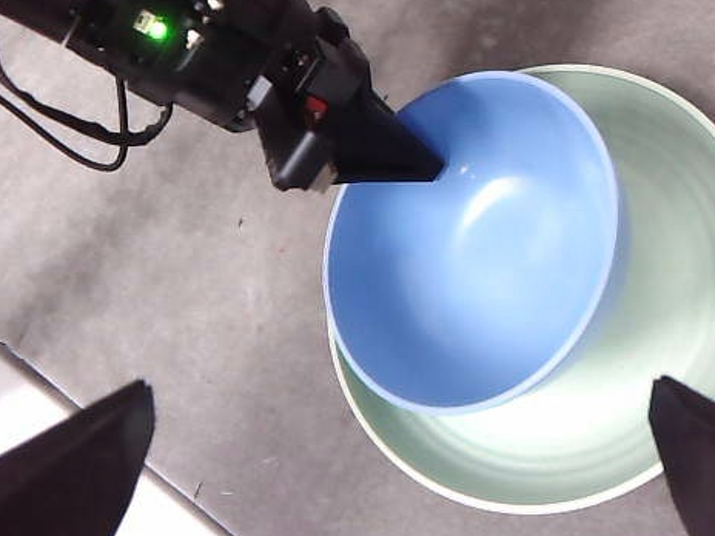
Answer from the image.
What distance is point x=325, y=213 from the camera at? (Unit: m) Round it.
0.41 m
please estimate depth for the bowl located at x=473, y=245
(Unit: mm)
328 mm
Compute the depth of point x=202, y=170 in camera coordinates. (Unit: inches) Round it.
19 in
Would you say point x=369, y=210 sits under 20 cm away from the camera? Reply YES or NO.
NO
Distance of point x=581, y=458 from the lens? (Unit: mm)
282 mm
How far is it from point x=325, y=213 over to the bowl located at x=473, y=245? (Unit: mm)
111 mm
